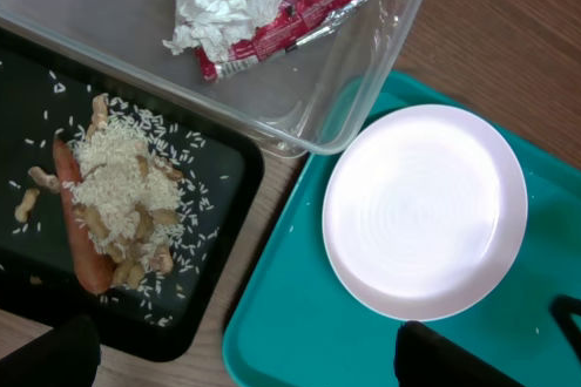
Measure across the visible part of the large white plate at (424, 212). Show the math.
True size: about 18.6 cm
Edges: (348, 290), (501, 137)
Size in pixels = sqrt((501 - 348)^2 + (290 - 137)^2) = 216 px
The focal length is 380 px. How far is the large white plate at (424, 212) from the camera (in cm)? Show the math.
Depth = focal length * true size / size in pixels = 380 * 18.6 / 216 = 32.7 cm
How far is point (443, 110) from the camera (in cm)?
31.7
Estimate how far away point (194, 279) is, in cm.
32.7
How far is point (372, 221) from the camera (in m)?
0.34
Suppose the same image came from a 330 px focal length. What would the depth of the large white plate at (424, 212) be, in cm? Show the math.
Depth = focal length * true size / size in pixels = 330 * 18.6 / 216 = 28.4 cm
